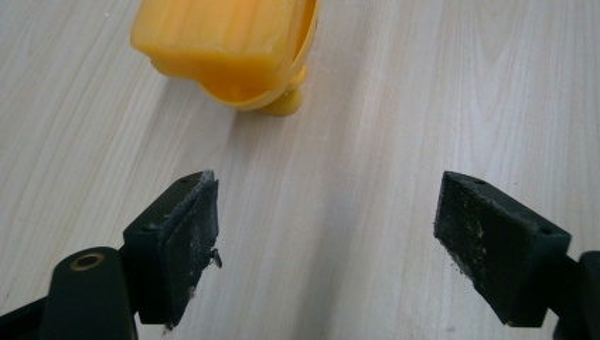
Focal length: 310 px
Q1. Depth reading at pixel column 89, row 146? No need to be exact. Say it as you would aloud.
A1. Twenty-two centimetres

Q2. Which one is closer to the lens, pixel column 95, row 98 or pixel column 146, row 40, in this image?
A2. Pixel column 146, row 40

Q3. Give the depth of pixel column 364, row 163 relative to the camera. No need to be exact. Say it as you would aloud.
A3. Twenty centimetres

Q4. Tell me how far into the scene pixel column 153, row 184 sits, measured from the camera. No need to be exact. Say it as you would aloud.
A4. Twenty-one centimetres

